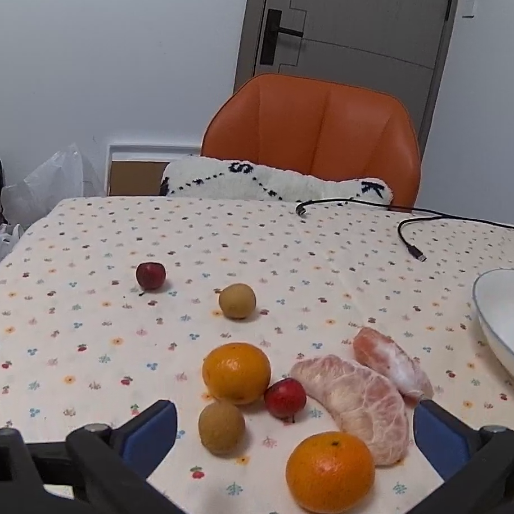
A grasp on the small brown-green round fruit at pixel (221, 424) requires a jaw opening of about 2.5cm.
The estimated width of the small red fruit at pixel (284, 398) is 2.2cm.
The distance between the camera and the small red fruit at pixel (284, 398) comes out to 22.9cm.
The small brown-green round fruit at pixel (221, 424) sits 20.3cm from the camera.
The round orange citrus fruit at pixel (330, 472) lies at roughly 17.8cm from the camera.
